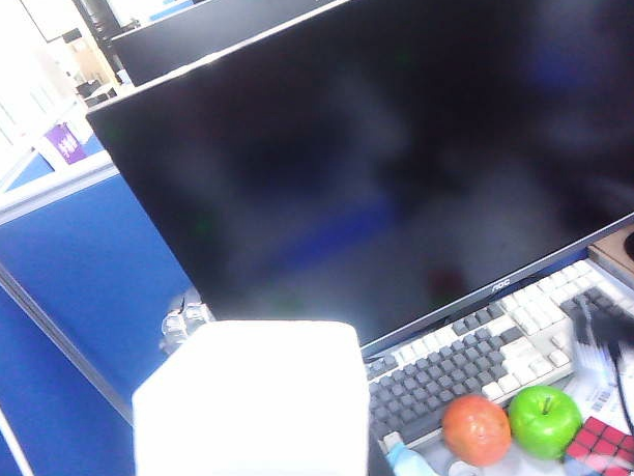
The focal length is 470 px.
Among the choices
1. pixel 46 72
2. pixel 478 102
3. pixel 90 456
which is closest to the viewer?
pixel 478 102

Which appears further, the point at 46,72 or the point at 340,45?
the point at 46,72

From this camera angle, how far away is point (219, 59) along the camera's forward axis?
35.9 centimetres

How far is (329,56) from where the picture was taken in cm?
38.0

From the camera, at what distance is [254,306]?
1.569 feet

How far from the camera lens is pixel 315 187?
1.417ft

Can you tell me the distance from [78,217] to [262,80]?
333 millimetres

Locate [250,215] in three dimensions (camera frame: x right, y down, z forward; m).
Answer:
(-0.061, -0.021, 0.427)

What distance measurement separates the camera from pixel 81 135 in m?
1.071

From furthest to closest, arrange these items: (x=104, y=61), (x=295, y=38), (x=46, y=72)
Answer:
(x=104, y=61) → (x=46, y=72) → (x=295, y=38)

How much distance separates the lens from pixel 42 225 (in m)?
0.568

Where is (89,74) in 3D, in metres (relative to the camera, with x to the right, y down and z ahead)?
(-2.527, -1.821, 5.273)

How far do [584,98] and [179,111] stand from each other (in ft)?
1.295

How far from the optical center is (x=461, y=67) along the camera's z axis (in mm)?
418

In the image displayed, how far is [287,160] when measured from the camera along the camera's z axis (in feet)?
1.350

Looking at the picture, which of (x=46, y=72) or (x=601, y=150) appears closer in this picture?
(x=601, y=150)

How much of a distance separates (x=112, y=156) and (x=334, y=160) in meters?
0.184

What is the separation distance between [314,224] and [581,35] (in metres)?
0.307

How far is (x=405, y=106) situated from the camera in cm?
42.0

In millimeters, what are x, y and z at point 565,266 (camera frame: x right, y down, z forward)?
(386, 44, 733)

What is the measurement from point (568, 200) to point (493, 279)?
12.1 centimetres

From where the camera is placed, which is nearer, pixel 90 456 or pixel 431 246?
pixel 431 246

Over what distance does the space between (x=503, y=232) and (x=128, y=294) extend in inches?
19.14
